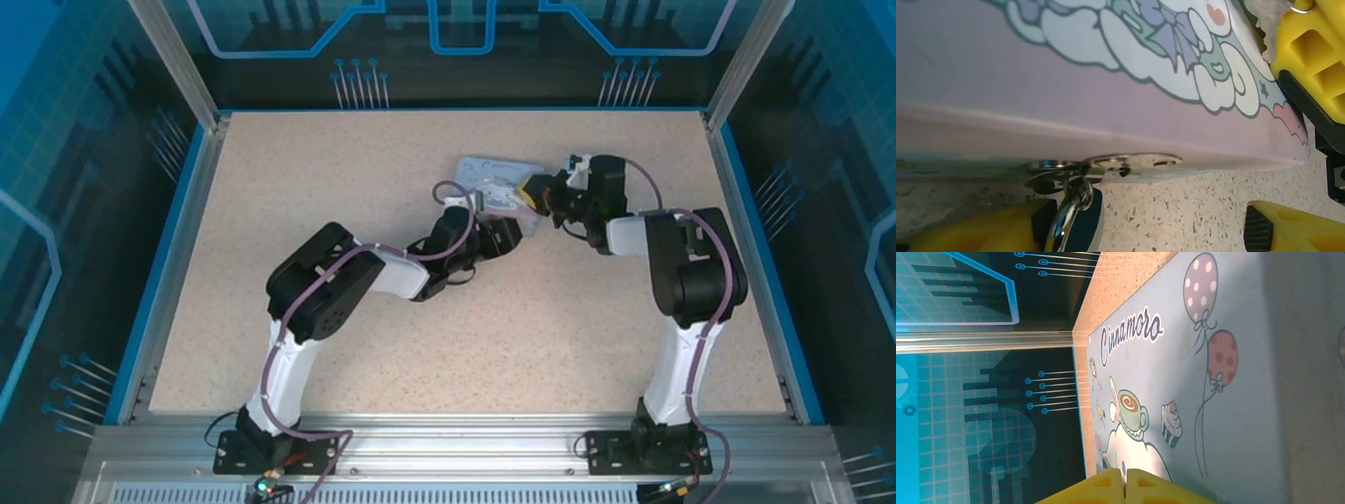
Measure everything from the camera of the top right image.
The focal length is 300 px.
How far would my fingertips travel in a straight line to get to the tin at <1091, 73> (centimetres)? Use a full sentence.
From the end effector fingertips to the tin at <1091, 73> it is 6.4 cm.

